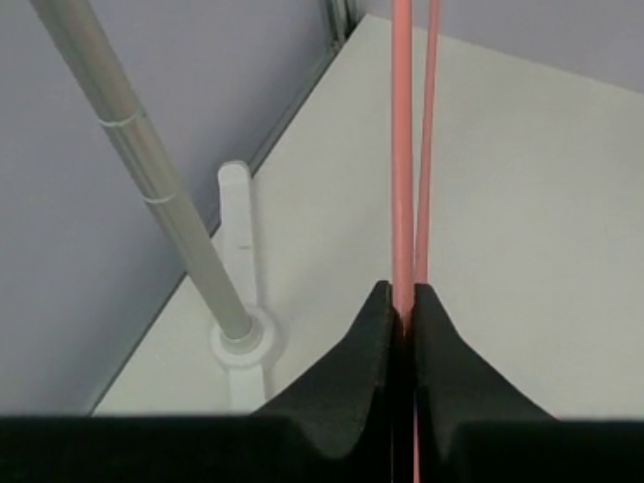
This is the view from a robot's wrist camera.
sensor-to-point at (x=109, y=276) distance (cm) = 62.7
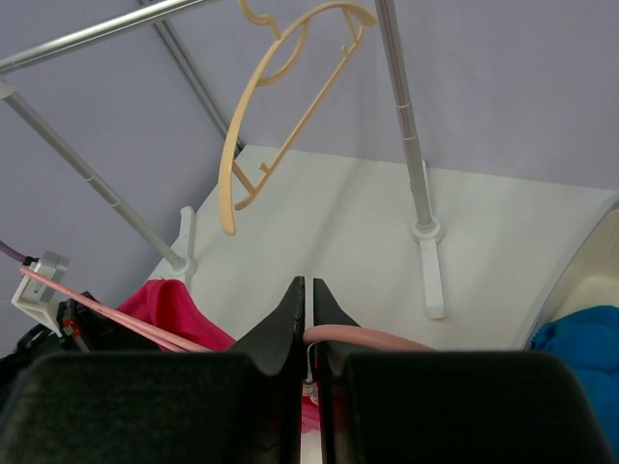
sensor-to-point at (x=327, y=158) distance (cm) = 96.1
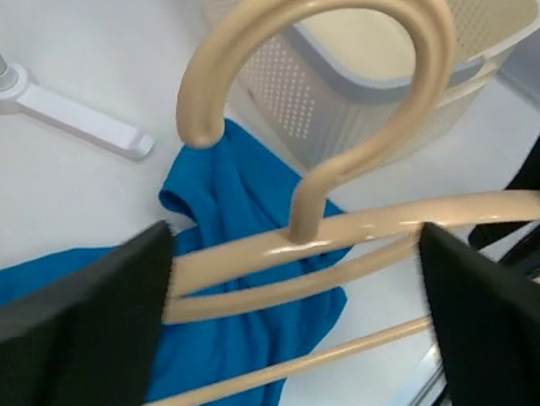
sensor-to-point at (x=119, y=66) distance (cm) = 65.0
